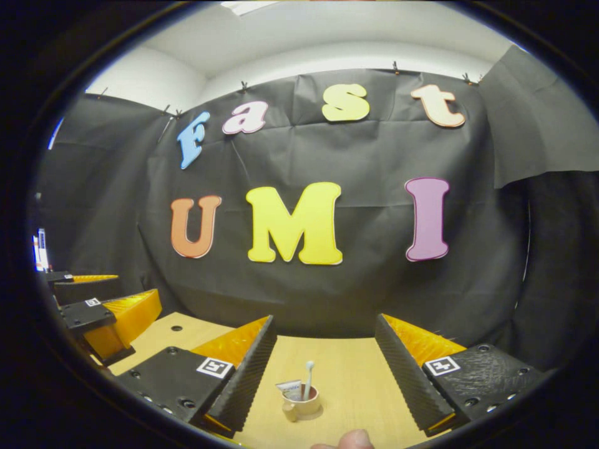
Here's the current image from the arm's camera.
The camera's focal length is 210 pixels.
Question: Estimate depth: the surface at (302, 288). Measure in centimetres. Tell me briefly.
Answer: It's about 63.7 cm away.

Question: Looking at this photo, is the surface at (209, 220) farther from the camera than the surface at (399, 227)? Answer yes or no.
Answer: Yes.

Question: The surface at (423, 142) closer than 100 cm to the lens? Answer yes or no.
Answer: Yes.

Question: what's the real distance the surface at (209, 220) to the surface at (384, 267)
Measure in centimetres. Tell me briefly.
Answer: Roughly 67.5 cm.

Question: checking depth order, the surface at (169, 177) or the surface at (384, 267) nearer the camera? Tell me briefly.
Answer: The surface at (384, 267) is the nearer one.

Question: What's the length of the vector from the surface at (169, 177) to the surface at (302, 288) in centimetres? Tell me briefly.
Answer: 90.7 cm or so.

